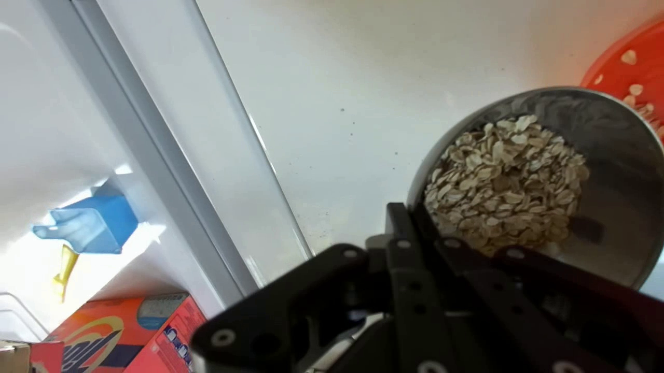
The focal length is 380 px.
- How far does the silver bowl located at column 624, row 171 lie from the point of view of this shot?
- ~17.0 centimetres
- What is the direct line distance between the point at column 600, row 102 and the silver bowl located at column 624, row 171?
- ~4.0 centimetres
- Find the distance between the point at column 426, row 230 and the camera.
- ~14.4 centimetres
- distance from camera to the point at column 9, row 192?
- ~52.1 centimetres
